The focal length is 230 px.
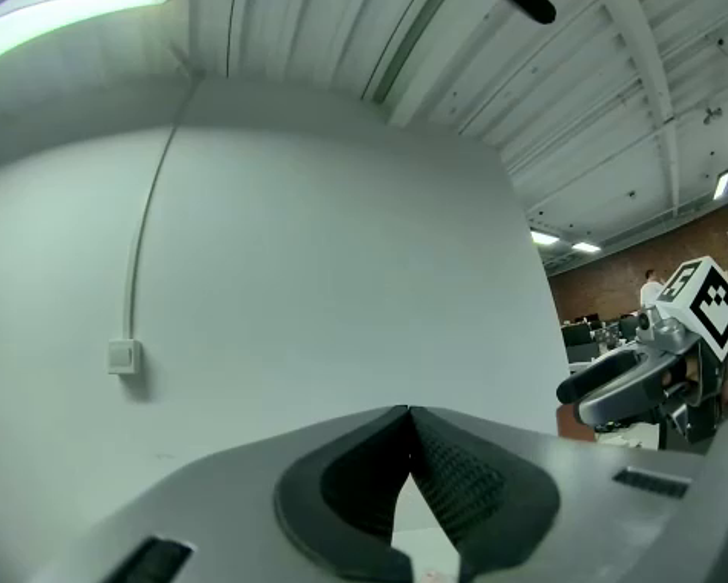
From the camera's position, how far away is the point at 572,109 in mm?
967

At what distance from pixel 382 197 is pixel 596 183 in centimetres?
275.4

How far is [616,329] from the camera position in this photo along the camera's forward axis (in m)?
1.900

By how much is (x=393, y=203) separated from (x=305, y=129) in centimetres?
49.3

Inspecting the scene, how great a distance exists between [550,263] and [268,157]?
549.1 cm

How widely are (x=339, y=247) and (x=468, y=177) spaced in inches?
36.59

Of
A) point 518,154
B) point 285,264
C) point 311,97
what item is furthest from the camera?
point 518,154

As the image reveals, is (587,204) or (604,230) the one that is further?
(604,230)

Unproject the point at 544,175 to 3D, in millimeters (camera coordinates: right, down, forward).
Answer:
(1709, -1165, 1692)

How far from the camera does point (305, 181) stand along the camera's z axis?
0.806 metres

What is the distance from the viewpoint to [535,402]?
87.2 cm

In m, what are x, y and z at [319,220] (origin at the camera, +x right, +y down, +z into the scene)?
(-0.155, -0.241, 0.781)

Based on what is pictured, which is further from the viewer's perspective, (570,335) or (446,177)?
(570,335)

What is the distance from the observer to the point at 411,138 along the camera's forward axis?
1092 mm

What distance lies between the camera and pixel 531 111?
107.4 cm

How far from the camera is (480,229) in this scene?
41.83 inches

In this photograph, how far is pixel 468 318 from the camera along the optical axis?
0.870 meters

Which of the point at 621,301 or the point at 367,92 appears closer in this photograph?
the point at 367,92

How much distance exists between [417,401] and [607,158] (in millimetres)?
2754

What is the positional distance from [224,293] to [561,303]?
20.778ft

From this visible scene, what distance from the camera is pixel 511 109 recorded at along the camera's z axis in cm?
109.7

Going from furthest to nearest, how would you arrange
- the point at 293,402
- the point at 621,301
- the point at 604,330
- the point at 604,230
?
the point at 621,301, the point at 604,230, the point at 604,330, the point at 293,402

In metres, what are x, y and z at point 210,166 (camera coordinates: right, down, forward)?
(-0.544, -0.424, 0.704)
